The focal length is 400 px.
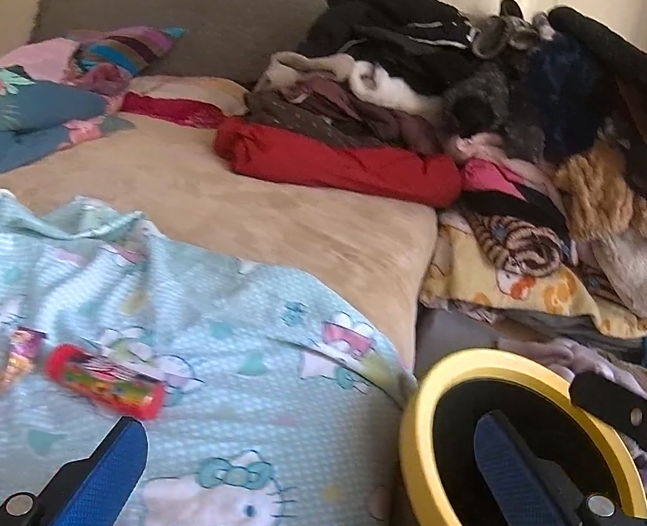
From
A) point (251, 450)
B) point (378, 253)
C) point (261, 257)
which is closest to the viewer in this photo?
point (251, 450)

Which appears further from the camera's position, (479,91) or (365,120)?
(365,120)

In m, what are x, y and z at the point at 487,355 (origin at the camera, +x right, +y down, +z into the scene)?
(0.161, 0.086, 0.360)

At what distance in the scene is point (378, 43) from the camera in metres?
0.916

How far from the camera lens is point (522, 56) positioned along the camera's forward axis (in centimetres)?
81.9

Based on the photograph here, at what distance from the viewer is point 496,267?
825 millimetres

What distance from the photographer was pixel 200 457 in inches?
9.13

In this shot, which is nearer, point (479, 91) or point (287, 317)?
point (287, 317)

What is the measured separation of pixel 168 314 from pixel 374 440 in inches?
8.16

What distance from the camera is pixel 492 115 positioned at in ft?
2.590

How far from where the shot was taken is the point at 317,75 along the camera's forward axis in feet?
2.878

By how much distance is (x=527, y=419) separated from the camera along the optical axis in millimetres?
370

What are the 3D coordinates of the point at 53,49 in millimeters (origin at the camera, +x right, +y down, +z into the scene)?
(-895, -769, 1000)

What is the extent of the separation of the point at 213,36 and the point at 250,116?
0.792m

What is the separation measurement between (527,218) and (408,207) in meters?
0.273

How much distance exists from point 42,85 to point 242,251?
70.2 cm

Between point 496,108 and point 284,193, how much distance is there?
1.657ft

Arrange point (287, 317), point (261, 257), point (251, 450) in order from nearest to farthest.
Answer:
point (251, 450), point (287, 317), point (261, 257)

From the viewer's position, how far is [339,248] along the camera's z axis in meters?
0.572

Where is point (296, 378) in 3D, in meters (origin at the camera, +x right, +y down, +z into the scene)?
(-0.022, 0.095, 0.321)

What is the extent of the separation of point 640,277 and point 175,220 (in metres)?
0.913

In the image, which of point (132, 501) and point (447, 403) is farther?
point (447, 403)

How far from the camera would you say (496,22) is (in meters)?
0.807
